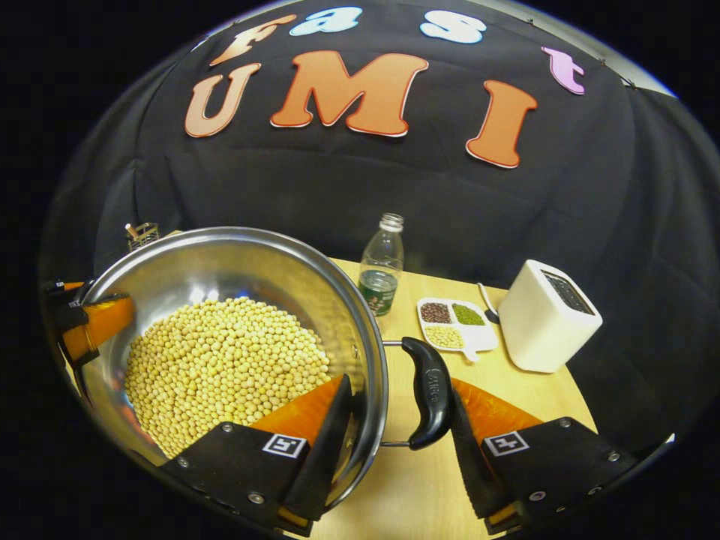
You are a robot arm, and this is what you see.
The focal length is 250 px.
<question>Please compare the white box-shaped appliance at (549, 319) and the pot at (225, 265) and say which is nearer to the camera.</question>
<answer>the pot</answer>
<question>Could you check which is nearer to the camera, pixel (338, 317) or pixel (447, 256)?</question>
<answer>pixel (338, 317)</answer>
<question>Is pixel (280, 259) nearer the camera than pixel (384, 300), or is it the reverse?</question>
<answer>pixel (280, 259)</answer>
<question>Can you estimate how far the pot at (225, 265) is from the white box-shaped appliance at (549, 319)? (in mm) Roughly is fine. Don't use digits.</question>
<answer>four hundred sixty-one millimetres</answer>
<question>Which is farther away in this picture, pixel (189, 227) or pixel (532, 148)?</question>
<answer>pixel (189, 227)</answer>
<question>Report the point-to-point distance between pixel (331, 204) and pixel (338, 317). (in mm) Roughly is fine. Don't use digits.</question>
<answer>five hundred thirteen millimetres</answer>
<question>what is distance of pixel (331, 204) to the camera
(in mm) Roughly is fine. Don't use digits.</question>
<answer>six hundred twenty-eight millimetres</answer>
